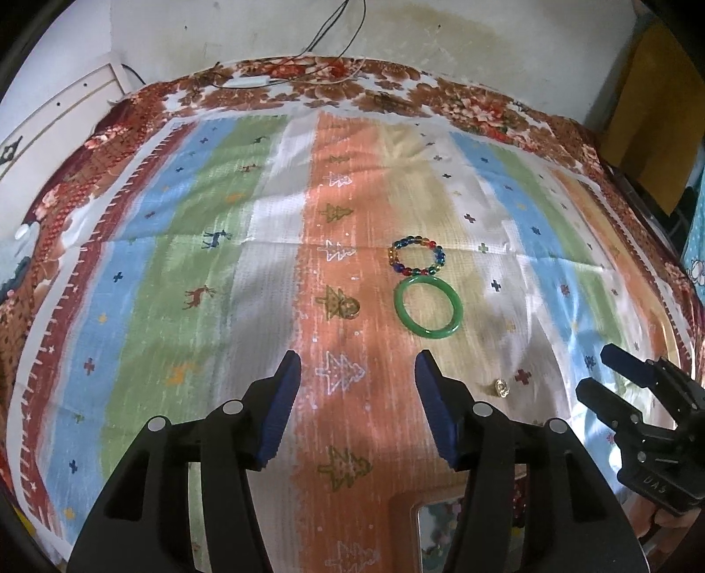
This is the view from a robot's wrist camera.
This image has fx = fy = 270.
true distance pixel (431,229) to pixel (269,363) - 25 centimeters
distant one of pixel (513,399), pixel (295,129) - pixel (295,129)
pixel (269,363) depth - 21 centimeters
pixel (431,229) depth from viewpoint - 33 centimeters
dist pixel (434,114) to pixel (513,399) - 70 centimeters
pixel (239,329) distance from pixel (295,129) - 41 centimeters
